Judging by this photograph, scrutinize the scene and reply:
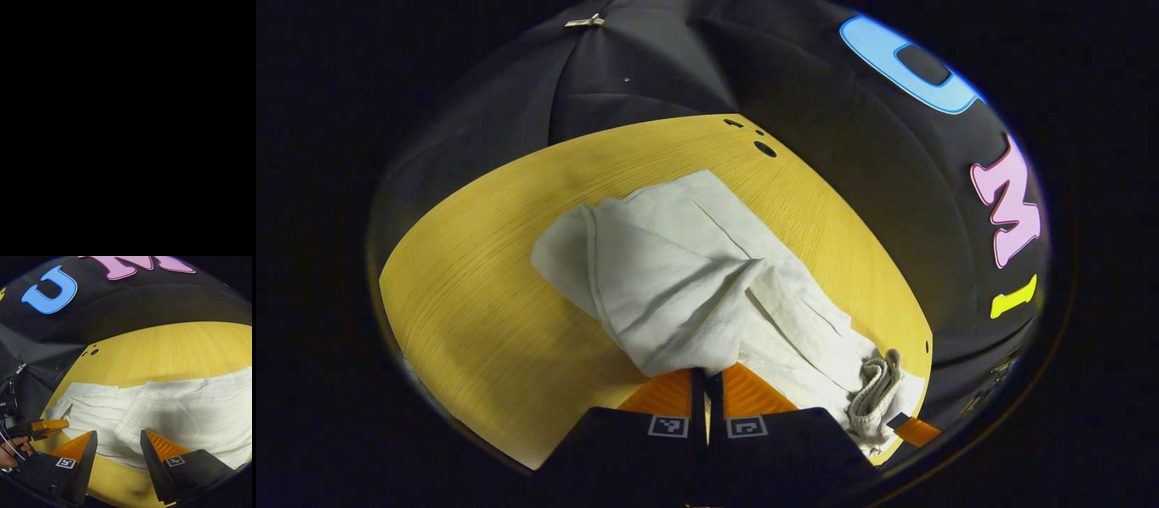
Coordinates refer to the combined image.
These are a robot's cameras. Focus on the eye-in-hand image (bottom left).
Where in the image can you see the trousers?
[169,406]

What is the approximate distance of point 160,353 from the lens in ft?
1.25

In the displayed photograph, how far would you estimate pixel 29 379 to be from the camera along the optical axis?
1.993ft

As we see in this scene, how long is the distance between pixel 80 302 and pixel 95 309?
8.6 cm

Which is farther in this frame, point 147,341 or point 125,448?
point 147,341

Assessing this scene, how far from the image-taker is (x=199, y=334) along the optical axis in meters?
0.35

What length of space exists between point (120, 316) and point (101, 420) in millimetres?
524

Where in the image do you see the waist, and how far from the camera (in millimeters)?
(135,410), 240 millimeters

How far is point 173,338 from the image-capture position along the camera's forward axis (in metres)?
0.40

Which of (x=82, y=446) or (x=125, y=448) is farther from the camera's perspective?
(x=125, y=448)

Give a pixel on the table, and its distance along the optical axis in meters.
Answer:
(169,347), 0.377 meters

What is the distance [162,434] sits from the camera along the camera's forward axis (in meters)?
0.18

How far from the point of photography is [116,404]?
0.986 ft

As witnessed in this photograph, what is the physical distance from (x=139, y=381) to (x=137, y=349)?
18.9 cm

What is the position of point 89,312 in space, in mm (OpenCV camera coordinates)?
(-165, -390, 436)

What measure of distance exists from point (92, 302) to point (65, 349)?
1.372ft

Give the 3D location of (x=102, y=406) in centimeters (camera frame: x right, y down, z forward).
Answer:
(-6.8, 8.1, 31.6)

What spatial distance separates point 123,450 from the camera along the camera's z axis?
0.20 meters

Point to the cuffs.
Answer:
(63, 406)

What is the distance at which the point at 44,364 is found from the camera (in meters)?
0.65
